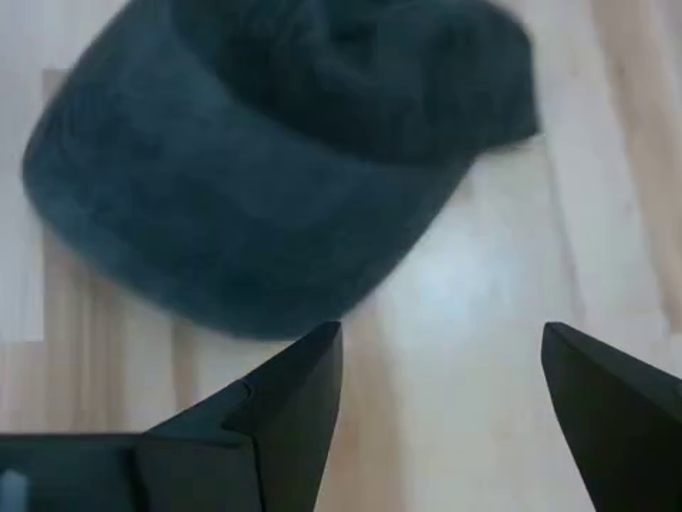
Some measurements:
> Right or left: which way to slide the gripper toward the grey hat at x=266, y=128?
Left.
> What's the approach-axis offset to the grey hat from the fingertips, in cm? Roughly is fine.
7 cm.
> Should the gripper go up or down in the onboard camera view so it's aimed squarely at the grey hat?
Up.
